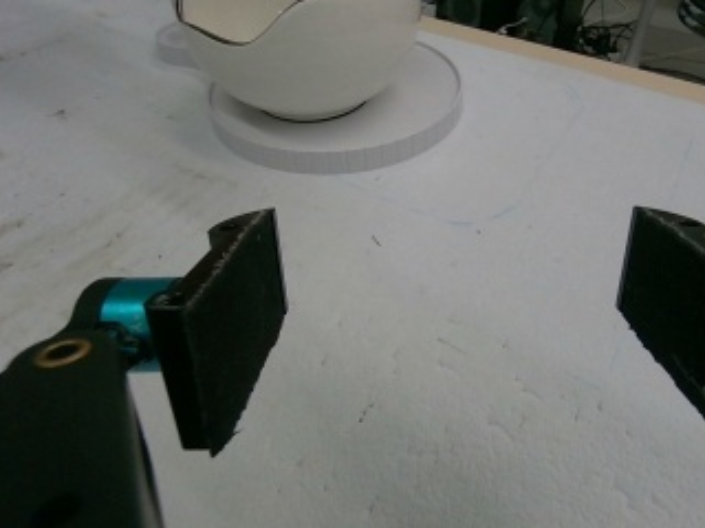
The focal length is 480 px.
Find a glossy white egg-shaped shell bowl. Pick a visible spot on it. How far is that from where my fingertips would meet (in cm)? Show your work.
Where the fingertips would meet: at (451, 291), depth ≈ 11.2 cm
Glossy white egg-shaped shell bowl: at (302, 58), depth ≈ 23.3 cm
Forward = object depth - fingertip depth = 23.3 - 11.2 = 12.1 cm
Right of the fingertips ≈ -6.3 cm
Down from the fingertips ≈ -10.7 cm
Straight-line distance = √(forward² + right² + down²) = √(12.1² + (-6.3)² + (-10.7)²) = 17.3 cm
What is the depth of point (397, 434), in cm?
17.1
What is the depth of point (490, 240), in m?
0.24
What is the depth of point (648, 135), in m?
0.30
